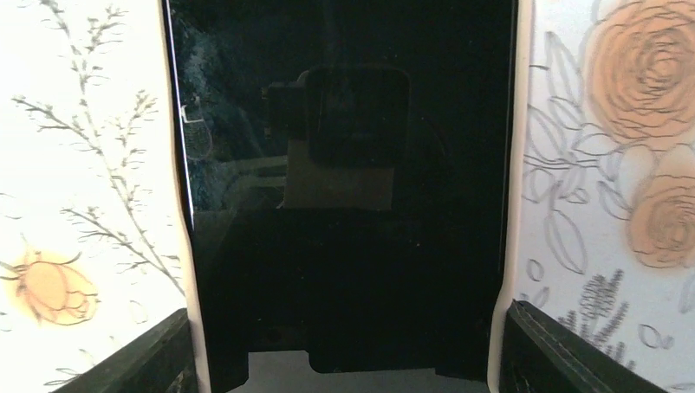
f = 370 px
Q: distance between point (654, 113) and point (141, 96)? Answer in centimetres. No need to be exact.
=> The distance is about 13 cm.
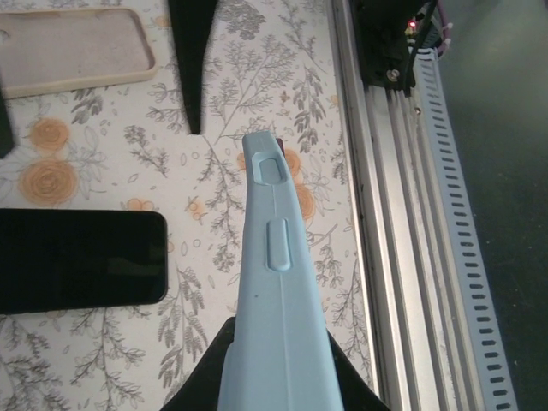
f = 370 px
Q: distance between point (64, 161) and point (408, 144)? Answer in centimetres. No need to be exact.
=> The distance is about 34 cm.
